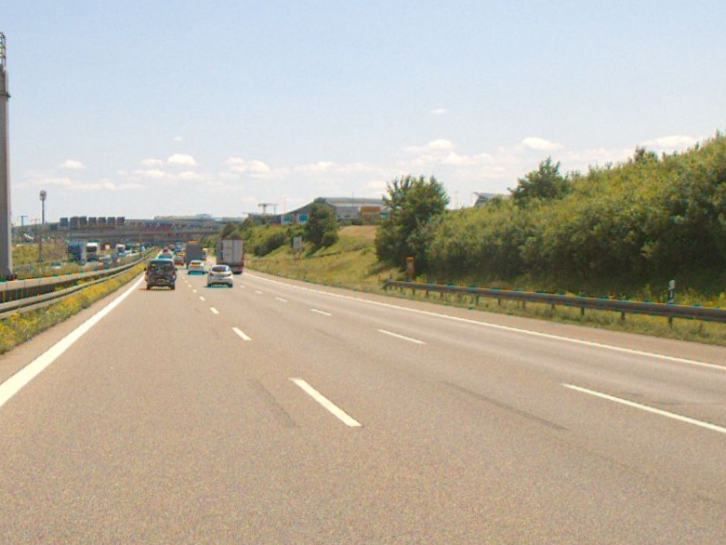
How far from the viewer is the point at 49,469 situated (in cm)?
1135

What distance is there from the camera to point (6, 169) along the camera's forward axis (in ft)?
153

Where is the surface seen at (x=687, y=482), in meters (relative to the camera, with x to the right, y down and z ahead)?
(2.40, 1.50, 11.61)

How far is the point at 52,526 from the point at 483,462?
15.0 ft

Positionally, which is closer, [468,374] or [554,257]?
[468,374]

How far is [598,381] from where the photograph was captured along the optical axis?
22284 mm

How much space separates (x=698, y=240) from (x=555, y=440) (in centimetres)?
5308

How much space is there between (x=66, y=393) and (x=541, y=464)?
775cm

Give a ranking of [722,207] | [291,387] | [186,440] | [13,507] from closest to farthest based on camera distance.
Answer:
[13,507] < [186,440] < [291,387] < [722,207]

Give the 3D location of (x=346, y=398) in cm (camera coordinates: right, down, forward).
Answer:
(-22, 147, 1856)

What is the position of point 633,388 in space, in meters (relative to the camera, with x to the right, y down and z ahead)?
(3.64, 1.50, 21.01)

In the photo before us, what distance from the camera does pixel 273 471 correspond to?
11695 mm

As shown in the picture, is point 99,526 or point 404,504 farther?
point 404,504

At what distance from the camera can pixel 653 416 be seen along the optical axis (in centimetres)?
1705

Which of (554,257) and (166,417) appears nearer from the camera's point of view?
(166,417)

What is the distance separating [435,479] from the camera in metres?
11.5

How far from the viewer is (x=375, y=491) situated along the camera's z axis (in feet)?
35.3

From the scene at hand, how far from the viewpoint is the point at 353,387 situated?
793 inches

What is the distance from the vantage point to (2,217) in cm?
4637

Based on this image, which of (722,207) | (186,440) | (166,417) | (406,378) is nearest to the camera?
(186,440)

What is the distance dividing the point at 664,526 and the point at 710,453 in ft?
14.0

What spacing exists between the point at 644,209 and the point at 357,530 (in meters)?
62.2

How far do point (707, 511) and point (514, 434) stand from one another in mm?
4521
